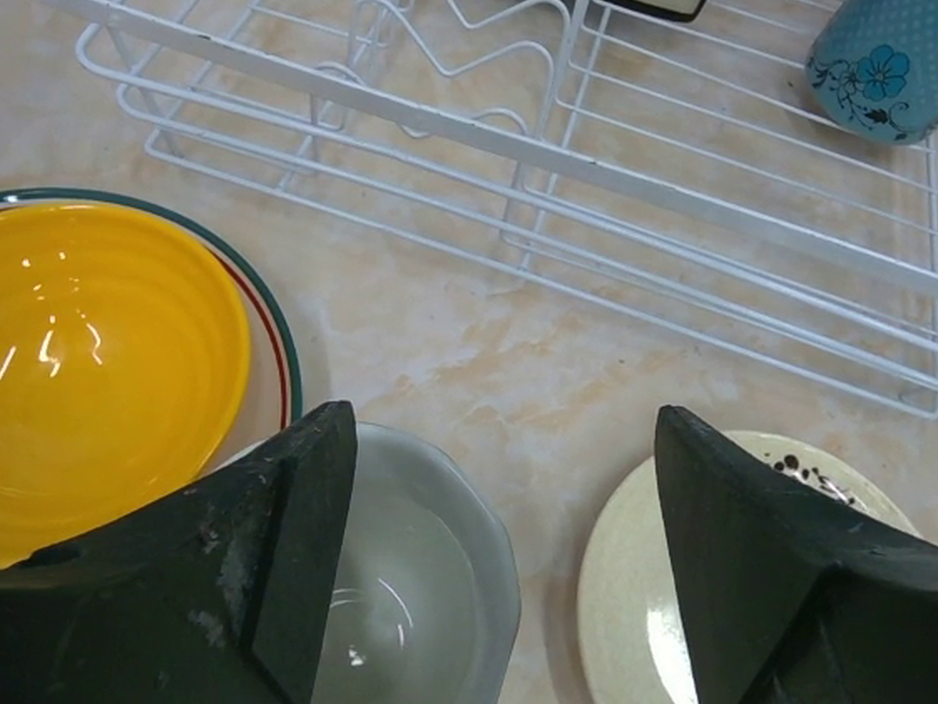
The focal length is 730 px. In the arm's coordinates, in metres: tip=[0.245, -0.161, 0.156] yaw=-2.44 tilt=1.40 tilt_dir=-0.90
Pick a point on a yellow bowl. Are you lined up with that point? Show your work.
Yellow bowl: pixel (32, 365)
Spot straight below the gripper: (479, 472)
Error right in the image ≈ -0.145 m
Error up in the image ≈ 0.055 m
Image right, in the arm's axes = (cos(yaw), sin(yaw)) = (cos(-2.44), sin(-2.44)) = (-0.764, -0.645)
Image up, in the arm's axes = (-sin(yaw), cos(yaw)) = (0.645, -0.764)
Move = error right * image right + error up * image up = -0.145 * (-0.764, -0.645) + 0.055 * (0.645, -0.764) = (0.146, 0.052) m
Target = tip + move = (0.245, -0.161) + (0.146, 0.052) = (0.391, -0.109) m
Distance to move = sqrt(0.146^2 + 0.052^2) = 0.155 m
Lined up (within 0.02 m)? 0.155 >= 0.02, so no
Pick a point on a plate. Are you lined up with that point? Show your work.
Plate: pixel (627, 614)
Spot straight below the gripper: (479, 472)
Error right in the image ≈ 0.071 m
Error up in the image ≈ -0.014 m
Image right, in the arm's axes = (cos(yaw), sin(yaw)) = (cos(-2.44), sin(-2.44)) = (-0.764, -0.645)
Image up, in the arm's axes = (-sin(yaw), cos(yaw)) = (0.645, -0.764)
Move = error right * image right + error up * image up = 0.071 * (-0.764, -0.645) + (-0.014) * (0.645, -0.764) = (-0.063, -0.035) m
Target = tip + move = (0.245, -0.161) + (-0.063, -0.035) = (0.182, -0.196) m
Distance to move = sqrt((-0.063)^2 + (-0.035)^2) = 0.072 m
Lined up (within 0.02 m)? 0.072 >= 0.02, so no
